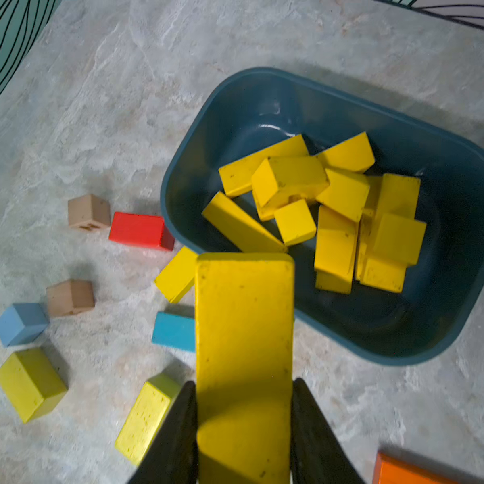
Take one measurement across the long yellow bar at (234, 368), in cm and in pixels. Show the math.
True span ≈ 2.8 cm
Edges: (196, 368), (292, 368)
Span in pixels = 292 − 196 = 96 px
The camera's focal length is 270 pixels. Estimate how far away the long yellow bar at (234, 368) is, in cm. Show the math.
Distance = focal length × true span / span in pixels = 270 × 2.8 / 96 = 7.9 cm
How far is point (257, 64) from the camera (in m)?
0.309
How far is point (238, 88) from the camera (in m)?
0.255
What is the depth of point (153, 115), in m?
0.320
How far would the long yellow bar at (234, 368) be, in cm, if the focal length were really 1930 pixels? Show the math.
Distance = focal length × true span / span in pixels = 1930 × 2.8 / 96 = 56.3 cm
